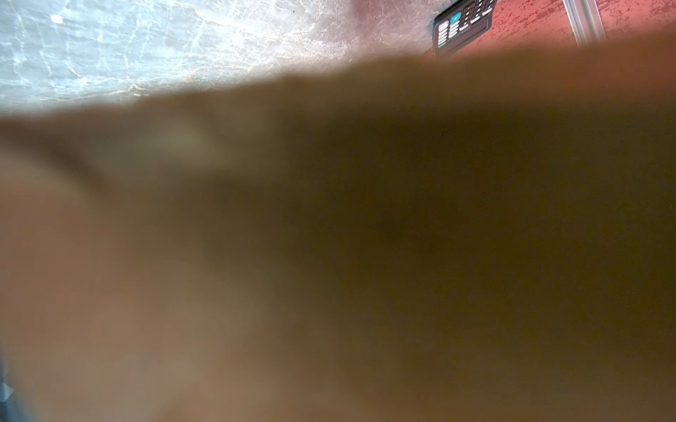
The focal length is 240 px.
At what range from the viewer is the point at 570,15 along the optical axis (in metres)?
0.545

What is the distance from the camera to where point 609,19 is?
49.7 cm

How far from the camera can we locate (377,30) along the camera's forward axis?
1.173 ft

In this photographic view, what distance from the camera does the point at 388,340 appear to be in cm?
9.4

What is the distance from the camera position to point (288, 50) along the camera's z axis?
0.936ft

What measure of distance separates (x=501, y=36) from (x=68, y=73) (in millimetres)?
806

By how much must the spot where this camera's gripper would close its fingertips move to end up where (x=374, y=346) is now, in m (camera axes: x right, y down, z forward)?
(0.016, 0.000, 0.001)

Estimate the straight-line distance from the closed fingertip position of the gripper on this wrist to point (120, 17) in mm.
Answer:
224

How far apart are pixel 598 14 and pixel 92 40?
0.860 m

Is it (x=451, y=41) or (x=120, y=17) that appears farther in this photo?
(x=451, y=41)

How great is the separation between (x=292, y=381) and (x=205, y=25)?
0.794 feet

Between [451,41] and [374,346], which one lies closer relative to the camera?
[374,346]

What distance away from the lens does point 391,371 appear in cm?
8.7

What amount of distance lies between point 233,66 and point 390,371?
11.70 inches

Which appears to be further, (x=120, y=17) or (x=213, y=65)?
(x=213, y=65)

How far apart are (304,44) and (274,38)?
5.2 cm

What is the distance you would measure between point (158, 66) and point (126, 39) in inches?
1.43

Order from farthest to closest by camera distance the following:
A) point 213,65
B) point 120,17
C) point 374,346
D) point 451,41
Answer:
point 451,41 → point 213,65 → point 120,17 → point 374,346

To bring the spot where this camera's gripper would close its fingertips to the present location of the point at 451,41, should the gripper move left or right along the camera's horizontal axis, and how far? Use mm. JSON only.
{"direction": "right", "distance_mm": 250}

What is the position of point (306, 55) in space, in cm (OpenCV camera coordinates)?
(-3.8, -19.2, 31.7)

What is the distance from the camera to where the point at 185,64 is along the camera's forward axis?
0.220 m

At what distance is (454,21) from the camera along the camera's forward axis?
44.1 centimetres

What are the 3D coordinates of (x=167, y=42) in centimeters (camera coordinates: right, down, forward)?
(-13.3, -12.4, 18.8)

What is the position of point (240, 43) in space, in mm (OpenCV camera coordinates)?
(-93, -151, 232)

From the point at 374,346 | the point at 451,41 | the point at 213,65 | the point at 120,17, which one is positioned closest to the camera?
the point at 374,346

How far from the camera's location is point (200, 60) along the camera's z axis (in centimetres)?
22.5
